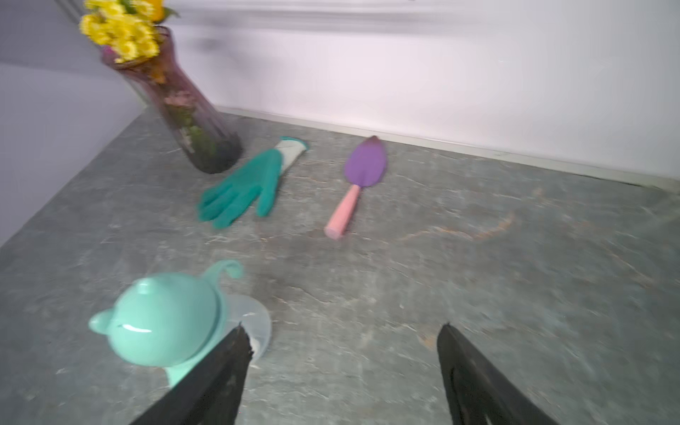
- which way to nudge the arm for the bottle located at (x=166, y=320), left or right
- Left.
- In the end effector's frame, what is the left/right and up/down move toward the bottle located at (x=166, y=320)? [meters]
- Left 0.13 m, then down 0.06 m.
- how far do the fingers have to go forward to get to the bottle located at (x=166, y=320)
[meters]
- 0.06 m.
